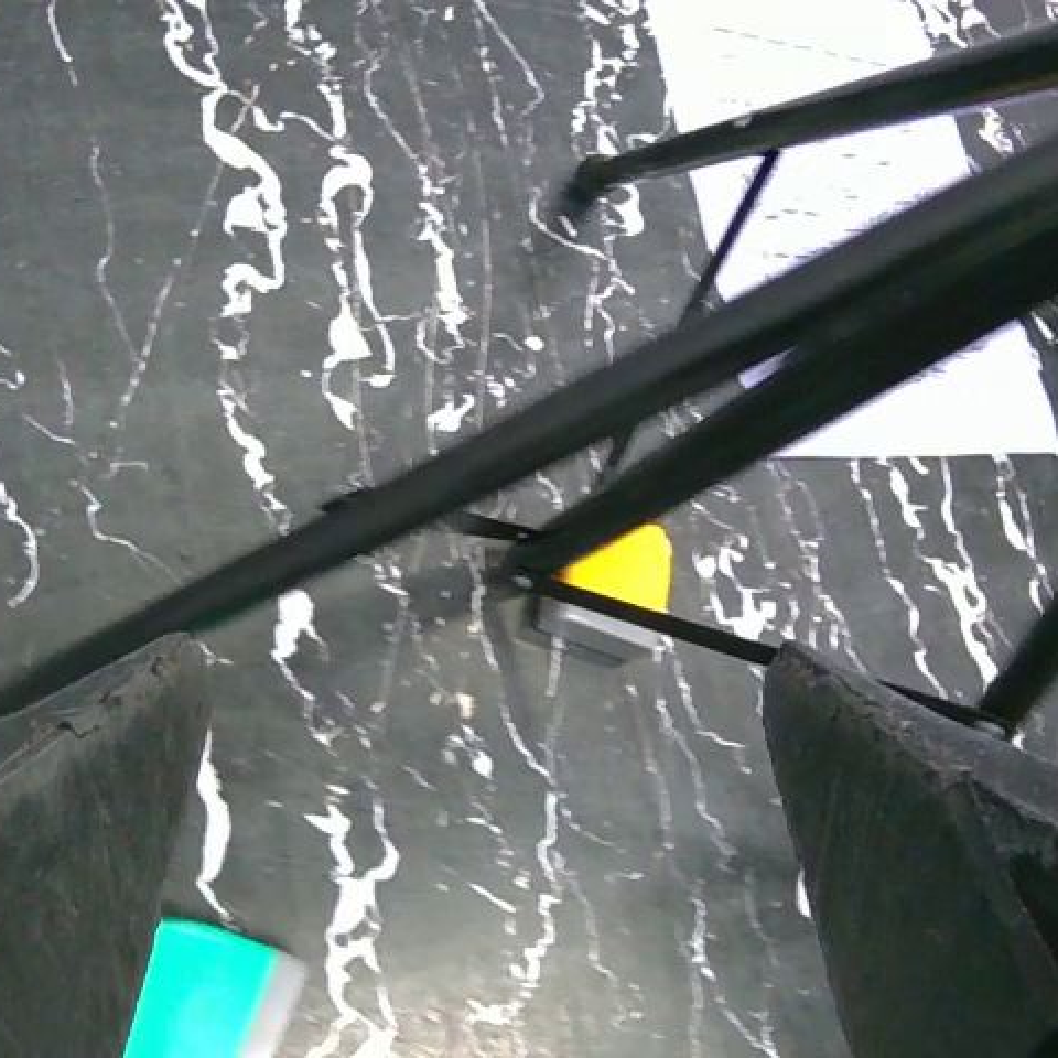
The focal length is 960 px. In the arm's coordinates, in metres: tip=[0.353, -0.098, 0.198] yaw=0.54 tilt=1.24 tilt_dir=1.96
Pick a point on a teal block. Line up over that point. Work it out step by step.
Teal block: pixel (212, 992)
Where the gripper would land: (261, 763)
Error right in the image ≈ -0.012 m
Error up in the image ≈ -0.065 m
Image right, in the arm's axes = (cos(yaw), sin(yaw)) = (cos(0.54), sin(0.54)) = (0.858, 0.514)
Image up, in the arm's axes = (-sin(yaw), cos(yaw)) = (-0.514, 0.858)
Move = error right × image right + error up × image up = -0.012 × (0.858, 0.514) + (-0.065) × (-0.514, 0.858) = (0.023, -0.062) m
New position = tip + move = (0.353, -0.098) + (0.023, -0.062) = (0.376, -0.160) m
Distance to move = √(0.023² + (-0.062)²) = 0.066 m
Lined up already (within 0.02 m)? 0.066 ≥ 0.02, so no
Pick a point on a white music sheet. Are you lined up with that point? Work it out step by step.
White music sheet: pixel (948, 404)
Where the gripper would land: (261, 763)
Error right in the image ≈ 0.336 m
Error up in the image ≈ 0.194 m
Image right, in the arm's axes = (cos(yaw), sin(yaw)) = (cos(0.54), sin(0.54)) = (0.858, 0.514)
Image up, in the arm's axes = (-sin(yaw), cos(yaw)) = (-0.514, 0.858)
Move = error right × image right + error up × image up = 0.336 × (0.858, 0.514) + 0.194 × (-0.514, 0.858) = (0.189, 0.339) m
New position = tip + move = (0.353, -0.098) + (0.189, 0.339) = (0.542, 0.241) m
Distance to move = √(0.189² + 0.339²) = 0.388 m
Lined up (within 0.02 m)? 0.388 ≥ 0.02, so no
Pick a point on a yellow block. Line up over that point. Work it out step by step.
Yellow block: pixel (613, 578)
Where the gripper would land: (261, 763)
Error right in the image ≈ 0.120 m
Error up in the image ≈ 0.070 m
Image right, in the arm's axes = (cos(yaw), sin(yaw)) = (cos(0.54), sin(0.54)) = (0.858, 0.514)
Image up, in the arm's axes = (-sin(yaw), cos(yaw)) = (-0.514, 0.858)
Move = error right × image right + error up × image up = 0.120 × (0.858, 0.514) + 0.070 × (-0.514, 0.858) = (0.067, 0.122) m
New position = tip + move = (0.353, -0.098) + (0.067, 0.122) = (0.420, 0.024) m
Distance to move = √(0.067² + 0.122²) = 0.139 m
Lined up already (within 0.02 m)? 0.139 ≥ 0.02, so no
